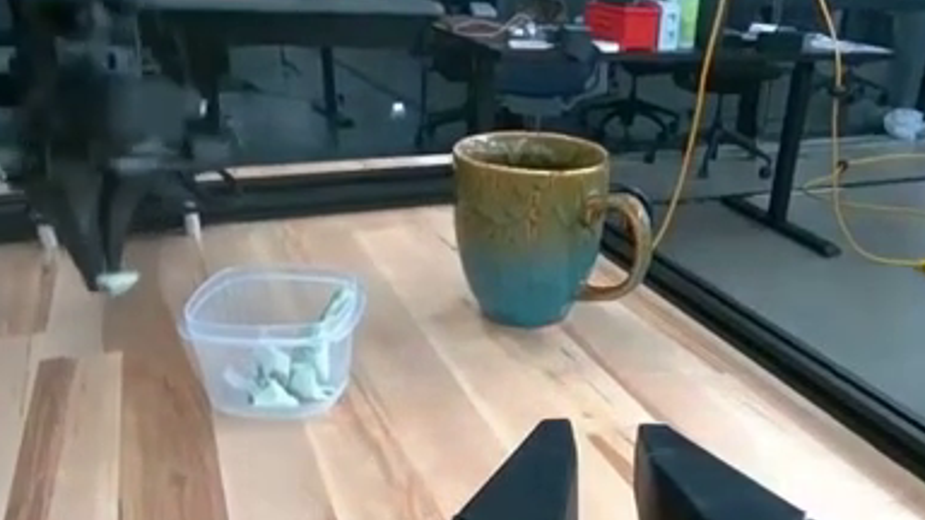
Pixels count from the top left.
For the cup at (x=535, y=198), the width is 4.8 inches.
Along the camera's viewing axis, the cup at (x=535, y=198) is 18.5 inches out.
